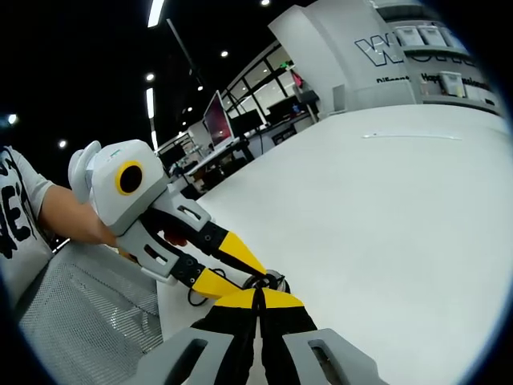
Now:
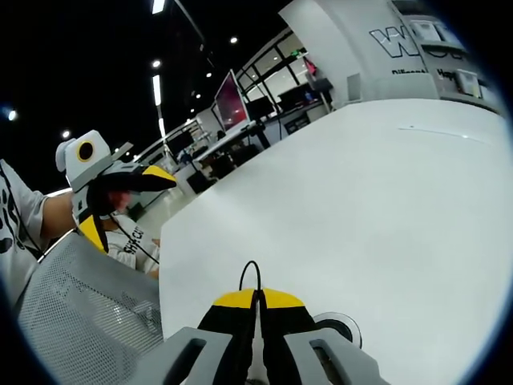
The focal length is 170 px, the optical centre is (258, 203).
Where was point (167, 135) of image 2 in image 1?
[159, 147]
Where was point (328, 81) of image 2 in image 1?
[314, 93]
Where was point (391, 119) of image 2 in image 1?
[360, 129]
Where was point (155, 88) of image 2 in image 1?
[148, 101]
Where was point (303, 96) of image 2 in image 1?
[290, 109]
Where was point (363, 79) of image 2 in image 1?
[348, 90]
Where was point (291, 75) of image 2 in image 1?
[279, 88]
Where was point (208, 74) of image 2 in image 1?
[200, 88]
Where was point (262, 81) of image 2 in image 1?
[252, 94]
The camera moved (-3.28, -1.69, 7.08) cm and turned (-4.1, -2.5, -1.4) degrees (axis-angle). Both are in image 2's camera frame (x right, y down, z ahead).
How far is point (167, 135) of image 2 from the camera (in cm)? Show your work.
In image 1: (159, 147)
Lens distortion: too large to triangulate
Depth ~ 410.1 cm
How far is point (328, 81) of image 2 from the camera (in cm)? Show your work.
In image 1: (314, 93)
Lens distortion: too large to triangulate
Depth ~ 171.3 cm
